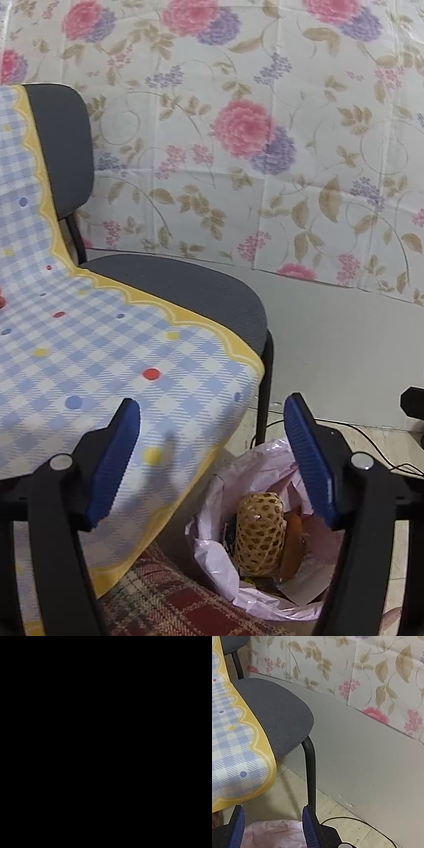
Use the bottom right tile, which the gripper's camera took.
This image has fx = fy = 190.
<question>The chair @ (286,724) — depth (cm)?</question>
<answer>32.7 centimeters</answer>
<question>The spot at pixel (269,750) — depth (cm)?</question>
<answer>28.1 centimeters</answer>
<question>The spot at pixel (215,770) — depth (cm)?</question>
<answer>24.1 centimeters</answer>
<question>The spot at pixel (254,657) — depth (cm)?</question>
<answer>66.3 centimeters</answer>
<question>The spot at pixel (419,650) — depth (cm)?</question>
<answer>35.1 centimeters</answer>
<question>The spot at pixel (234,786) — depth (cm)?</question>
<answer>25.9 centimeters</answer>
